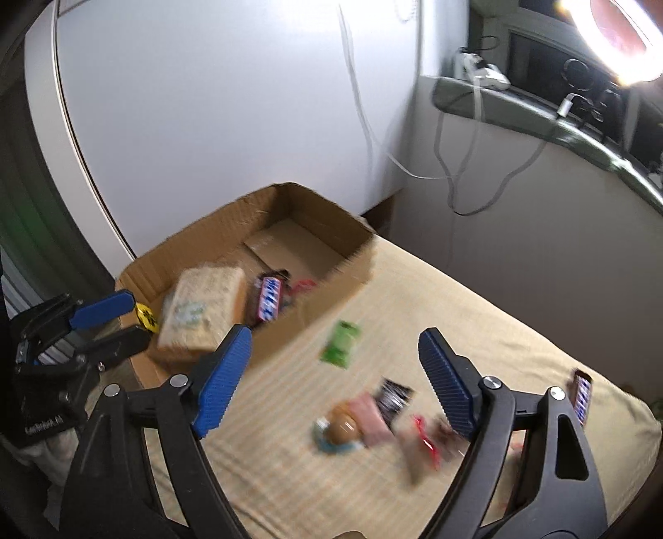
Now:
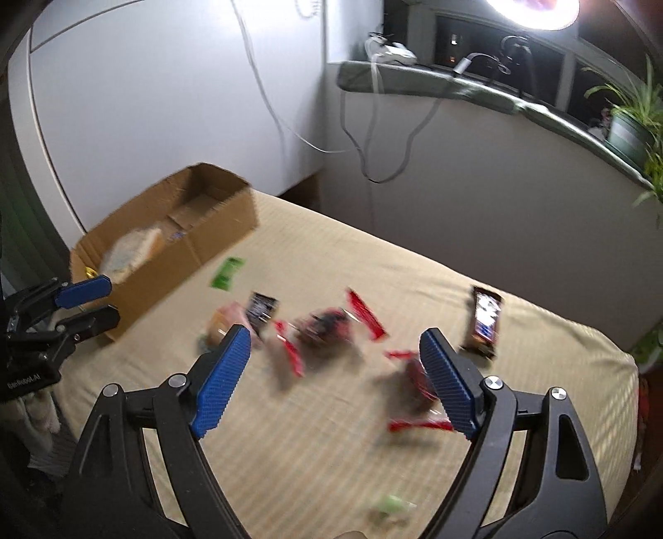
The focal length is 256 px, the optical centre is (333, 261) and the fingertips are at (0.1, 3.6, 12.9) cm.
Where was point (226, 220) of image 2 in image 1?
[345, 280]
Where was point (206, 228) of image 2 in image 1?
[324, 293]
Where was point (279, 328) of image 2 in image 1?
[419, 424]
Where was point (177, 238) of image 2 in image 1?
[281, 298]
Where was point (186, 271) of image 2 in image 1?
[287, 336]
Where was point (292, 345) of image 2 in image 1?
[432, 443]
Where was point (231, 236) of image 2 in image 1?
[342, 293]
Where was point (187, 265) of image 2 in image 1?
[290, 331]
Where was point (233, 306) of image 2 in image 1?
[363, 398]
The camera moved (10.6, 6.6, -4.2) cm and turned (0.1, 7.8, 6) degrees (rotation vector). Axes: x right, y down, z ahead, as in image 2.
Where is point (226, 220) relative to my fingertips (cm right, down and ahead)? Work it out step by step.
Match in image 1: (345, 280)
Lens distortion: too large to triangulate
Estimated depth ≈ 28.0 cm
Right of the camera ≈ -12.6 cm
Down from the camera ≈ -4.8 cm
From the fingertips = (right, down, depth) − fingertips = (-12.6, -4.8, 28.0) − (0.1, 3.6, 12.9) = (-12.7, -8.4, 15.1) cm
Between the fingers? no
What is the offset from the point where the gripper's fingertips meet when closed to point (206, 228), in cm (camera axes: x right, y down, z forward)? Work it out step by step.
Match in image 1: (324, 293)
Lens distortion: too large to triangulate
Estimated depth ≈ 25.8 cm
Right of the camera ≈ -14.1 cm
Down from the camera ≈ -3.7 cm
From the fingertips = (right, down, depth) − fingertips = (-14.1, -3.7, 25.8) − (0.1, 3.6, 12.9) = (-14.2, -7.3, 12.9) cm
Between the fingers? no
